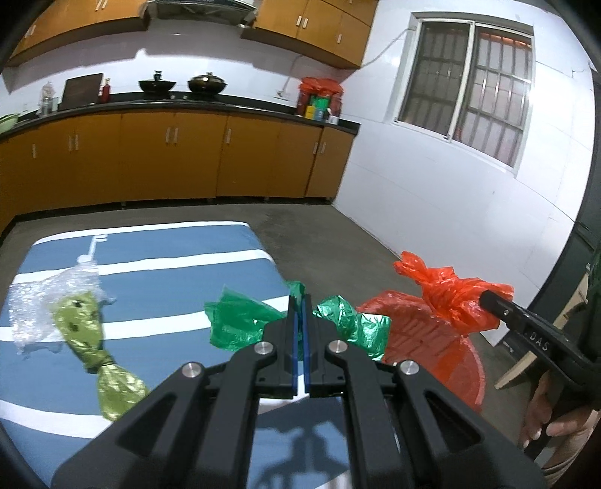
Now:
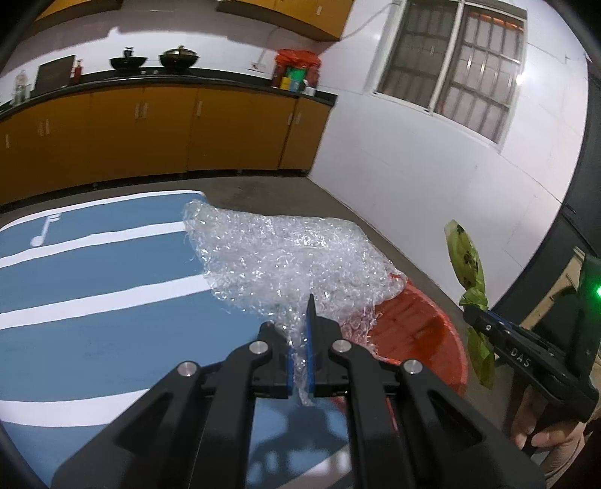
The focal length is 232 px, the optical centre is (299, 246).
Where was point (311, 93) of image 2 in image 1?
[334, 122]
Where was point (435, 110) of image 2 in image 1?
[453, 137]
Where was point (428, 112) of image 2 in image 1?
[447, 139]
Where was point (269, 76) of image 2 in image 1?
[294, 104]
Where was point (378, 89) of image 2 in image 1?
[399, 117]
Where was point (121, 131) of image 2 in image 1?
[152, 153]
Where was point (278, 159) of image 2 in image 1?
[304, 187]
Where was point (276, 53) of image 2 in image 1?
[300, 82]
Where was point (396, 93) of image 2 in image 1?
[416, 121]
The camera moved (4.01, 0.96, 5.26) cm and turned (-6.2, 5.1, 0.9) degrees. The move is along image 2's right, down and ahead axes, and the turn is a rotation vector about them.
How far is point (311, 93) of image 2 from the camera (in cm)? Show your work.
In image 1: (334, 122)
Lens distortion: too large to triangulate
Depth by eye ≈ 178.3 cm
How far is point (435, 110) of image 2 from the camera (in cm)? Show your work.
In image 1: (453, 137)
Lens distortion: too large to triangulate
Depth by eye ≈ 119.7 cm
